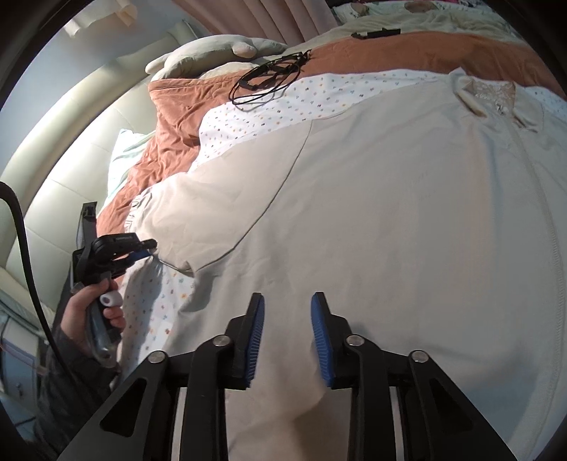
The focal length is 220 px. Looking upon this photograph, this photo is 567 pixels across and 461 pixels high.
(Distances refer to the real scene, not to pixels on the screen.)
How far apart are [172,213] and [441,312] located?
433 mm

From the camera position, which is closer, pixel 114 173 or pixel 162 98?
pixel 162 98

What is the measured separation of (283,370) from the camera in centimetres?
13.6

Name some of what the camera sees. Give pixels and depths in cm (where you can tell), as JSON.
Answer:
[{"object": "jacket", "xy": [389, 212], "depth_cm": 16.8}, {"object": "padded headboard", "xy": [53, 177]}, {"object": "plush pillow", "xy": [212, 53]}, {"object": "tangled black cable", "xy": [269, 78]}]

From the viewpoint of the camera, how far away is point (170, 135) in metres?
0.560

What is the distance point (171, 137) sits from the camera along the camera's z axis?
0.561 m

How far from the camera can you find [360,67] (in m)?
0.311

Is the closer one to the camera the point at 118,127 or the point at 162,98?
the point at 162,98

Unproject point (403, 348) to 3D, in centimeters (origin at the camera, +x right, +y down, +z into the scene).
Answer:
(7.3, 6.6, 11.1)

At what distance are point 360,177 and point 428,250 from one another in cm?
10.5

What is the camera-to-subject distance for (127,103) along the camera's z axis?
66.9 centimetres

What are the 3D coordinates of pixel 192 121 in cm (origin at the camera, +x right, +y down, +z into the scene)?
(-26.5, -34.2, 50.1)

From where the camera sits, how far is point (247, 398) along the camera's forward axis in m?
0.132

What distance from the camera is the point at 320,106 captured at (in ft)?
1.116

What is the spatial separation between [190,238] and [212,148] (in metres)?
0.289

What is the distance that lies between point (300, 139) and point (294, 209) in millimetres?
147

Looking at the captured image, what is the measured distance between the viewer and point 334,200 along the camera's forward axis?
0.205 metres

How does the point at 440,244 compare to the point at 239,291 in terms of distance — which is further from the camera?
the point at 239,291
